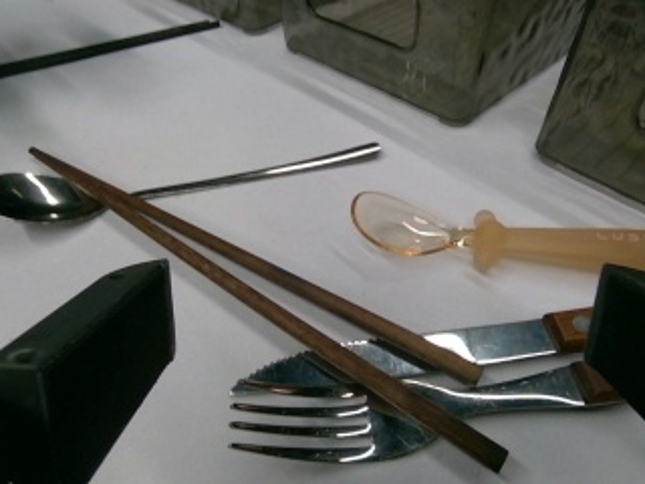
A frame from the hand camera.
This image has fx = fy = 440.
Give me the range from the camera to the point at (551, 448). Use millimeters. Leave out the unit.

123

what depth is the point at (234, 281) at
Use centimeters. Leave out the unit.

17.2

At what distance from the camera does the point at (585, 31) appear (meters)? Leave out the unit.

0.163

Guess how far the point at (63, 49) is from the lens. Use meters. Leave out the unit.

0.335

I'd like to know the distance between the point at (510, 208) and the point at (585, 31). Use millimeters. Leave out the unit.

73

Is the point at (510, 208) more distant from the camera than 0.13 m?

Yes.

